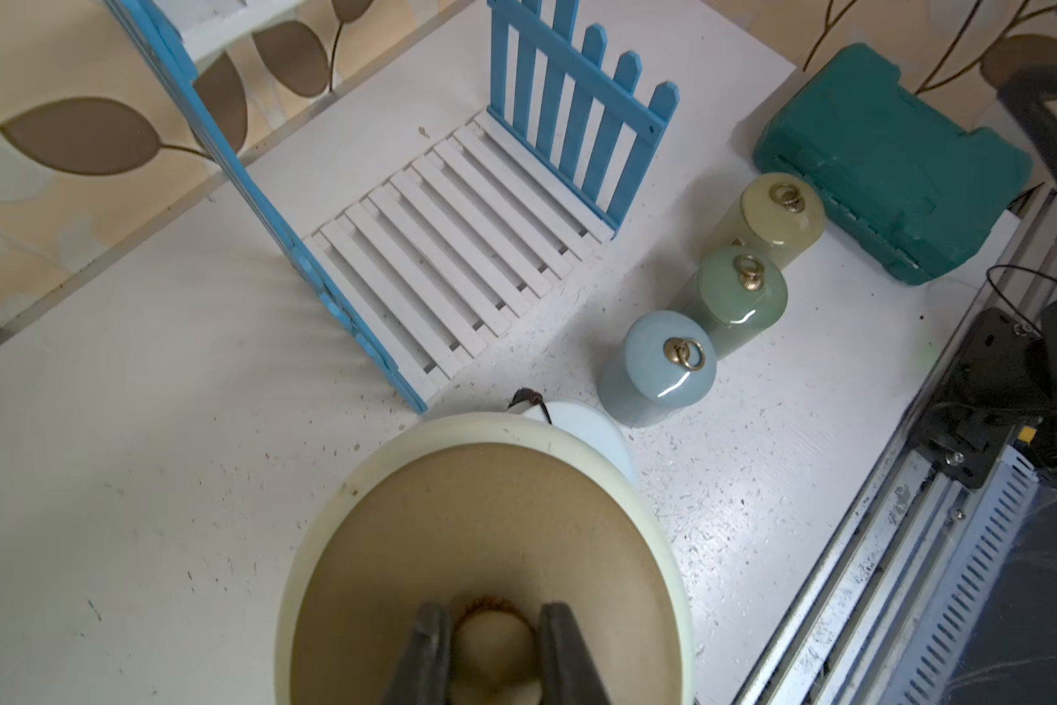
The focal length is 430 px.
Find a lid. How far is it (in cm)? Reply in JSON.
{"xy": [669, 348], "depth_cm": 34.8}
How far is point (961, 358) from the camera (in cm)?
44.9
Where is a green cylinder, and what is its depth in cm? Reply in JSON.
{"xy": [733, 297], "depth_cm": 37.0}
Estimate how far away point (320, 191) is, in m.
0.485
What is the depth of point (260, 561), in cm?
37.4
